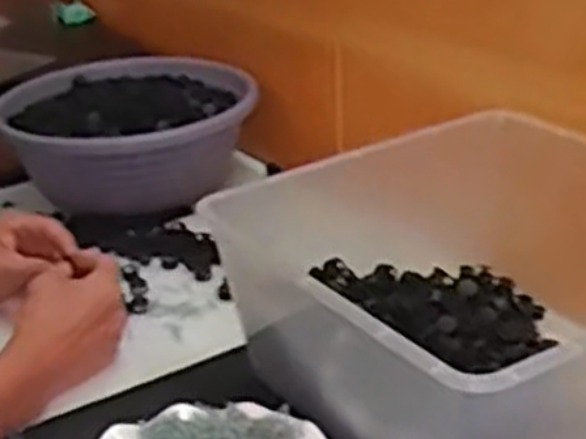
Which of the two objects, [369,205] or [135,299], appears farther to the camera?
[135,299]

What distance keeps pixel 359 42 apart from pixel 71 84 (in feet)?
1.111

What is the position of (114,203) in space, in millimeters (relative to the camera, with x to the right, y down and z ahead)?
(-189, -18, 1092)

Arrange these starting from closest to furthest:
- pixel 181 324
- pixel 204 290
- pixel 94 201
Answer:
pixel 181 324
pixel 204 290
pixel 94 201

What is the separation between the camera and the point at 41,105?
1149 millimetres

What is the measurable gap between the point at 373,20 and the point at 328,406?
45.4 centimetres

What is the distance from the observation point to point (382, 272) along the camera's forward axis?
2.766ft

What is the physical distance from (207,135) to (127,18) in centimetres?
53.1

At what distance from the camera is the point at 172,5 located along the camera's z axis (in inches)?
62.63

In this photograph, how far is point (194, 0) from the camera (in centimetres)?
162.3

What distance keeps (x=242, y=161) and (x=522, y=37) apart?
31.7 centimetres

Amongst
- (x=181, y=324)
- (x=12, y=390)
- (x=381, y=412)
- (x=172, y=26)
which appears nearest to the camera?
(x=381, y=412)

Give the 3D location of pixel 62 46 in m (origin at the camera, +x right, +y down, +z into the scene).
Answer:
(-0.316, -0.238, 1.418)

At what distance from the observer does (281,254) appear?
78.8 centimetres

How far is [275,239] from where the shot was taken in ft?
2.569

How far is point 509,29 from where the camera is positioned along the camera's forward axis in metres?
1.037

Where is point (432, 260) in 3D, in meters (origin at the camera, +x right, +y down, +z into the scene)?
(0.114, 0.034, 0.871)

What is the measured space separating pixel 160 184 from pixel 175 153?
38 mm

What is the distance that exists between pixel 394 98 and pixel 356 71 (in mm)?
50

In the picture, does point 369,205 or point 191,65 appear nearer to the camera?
point 369,205

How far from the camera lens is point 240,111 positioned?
43.38 inches

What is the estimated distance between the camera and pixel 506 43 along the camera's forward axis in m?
1.048

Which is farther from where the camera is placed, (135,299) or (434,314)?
(135,299)
